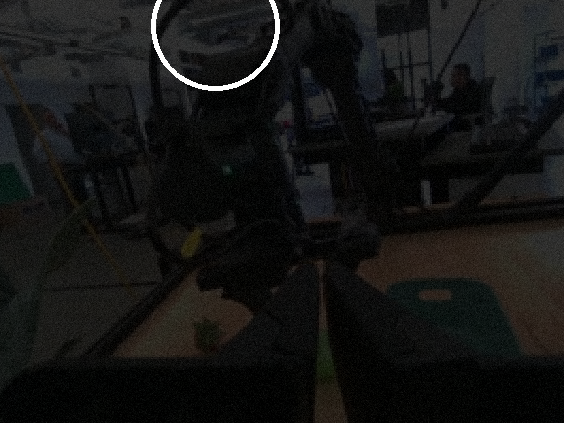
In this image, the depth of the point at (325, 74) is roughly 21.6 inches.
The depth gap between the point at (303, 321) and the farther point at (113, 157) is 164.9 inches.
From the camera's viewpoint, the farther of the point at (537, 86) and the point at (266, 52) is the point at (537, 86).
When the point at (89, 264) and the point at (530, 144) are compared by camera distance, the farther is the point at (89, 264).
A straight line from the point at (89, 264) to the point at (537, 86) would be 199.0 inches long.
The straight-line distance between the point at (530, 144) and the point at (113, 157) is 169.3 inches.
